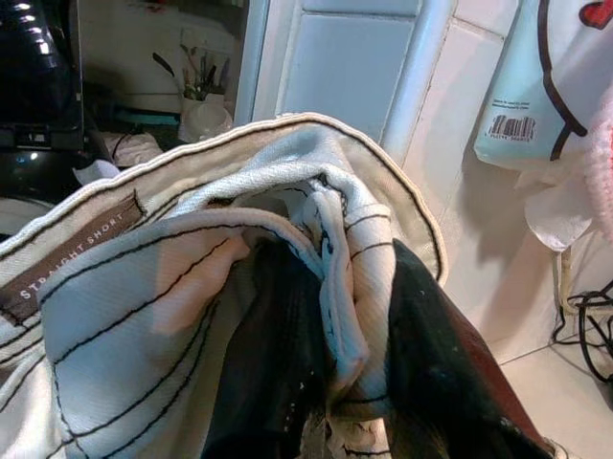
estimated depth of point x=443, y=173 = 28 cm
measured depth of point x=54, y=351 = 7 cm
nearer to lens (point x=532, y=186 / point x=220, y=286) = point x=220, y=286
